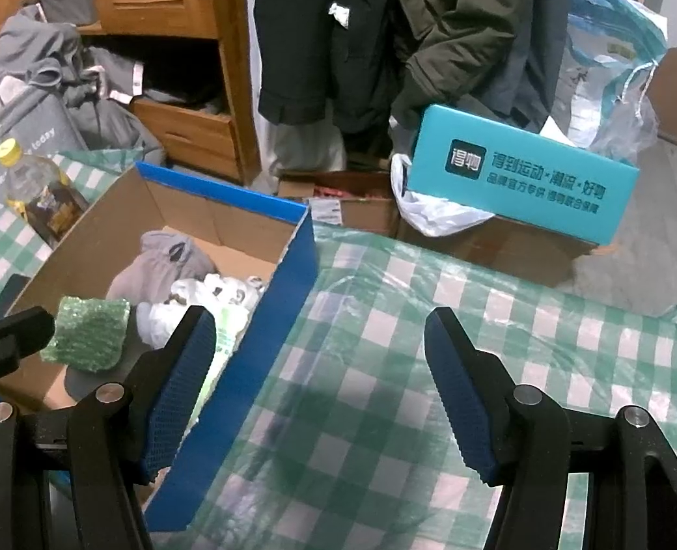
> Give me the depth of the yellow cap at (9,152). Measure in centimeters. Answer in a sentence.
That's 30.7 centimetres.
> Depth check: is the green sparkly cloth at (87,333) in front of the spot at pixel (646,181) from the camera's point of view? Write 1 for yes and 0 for no.
1
> Depth-wise, the spot at pixel (103,491) or the spot at pixel (289,252): which comes first? Answer in a sentence.
The spot at pixel (103,491) is closer to the camera.
> distance from camera to the spot at pixel (221,286)? Measure in centimeters. Tell me briefly.
36.9 centimetres or so.
> Which is more close to camera, the spot at pixel (272,539) or the spot at pixel (199,418)? Tell me briefly.
Going with the spot at pixel (199,418).
